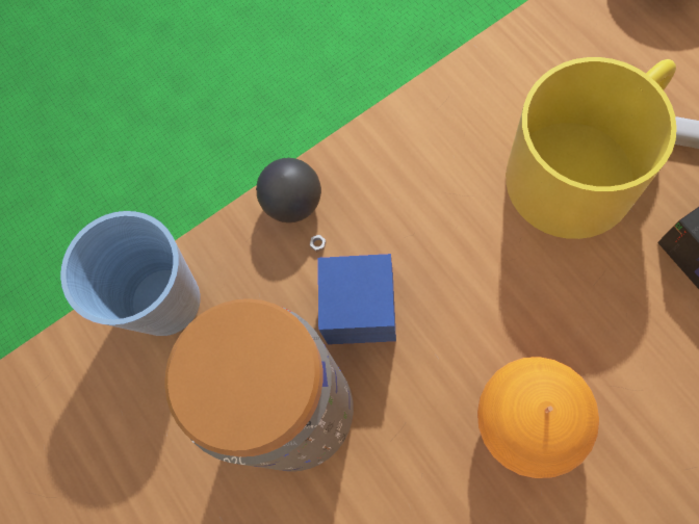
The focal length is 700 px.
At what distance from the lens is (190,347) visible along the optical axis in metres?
0.309

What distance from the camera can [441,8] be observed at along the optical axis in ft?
4.463

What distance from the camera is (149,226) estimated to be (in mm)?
414

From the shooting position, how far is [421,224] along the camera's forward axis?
47.2 cm

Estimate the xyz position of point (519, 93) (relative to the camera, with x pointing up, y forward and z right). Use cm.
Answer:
(12.1, 49.7, 12.2)

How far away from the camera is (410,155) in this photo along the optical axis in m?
0.489

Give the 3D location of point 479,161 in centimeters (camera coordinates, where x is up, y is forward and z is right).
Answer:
(7.0, 48.3, 9.0)

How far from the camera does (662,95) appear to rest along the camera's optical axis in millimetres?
401

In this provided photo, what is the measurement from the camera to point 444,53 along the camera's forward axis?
1.328 metres

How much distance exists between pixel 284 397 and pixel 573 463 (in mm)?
174

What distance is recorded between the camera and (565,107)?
1.514ft

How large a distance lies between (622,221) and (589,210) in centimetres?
6.1

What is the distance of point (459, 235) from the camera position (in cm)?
46.7

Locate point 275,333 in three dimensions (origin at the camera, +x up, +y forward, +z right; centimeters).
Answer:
(-3.1, 30.7, -3.3)

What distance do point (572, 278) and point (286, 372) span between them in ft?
0.760

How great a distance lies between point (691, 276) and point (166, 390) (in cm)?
33.0

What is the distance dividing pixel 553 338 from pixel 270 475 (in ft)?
0.646
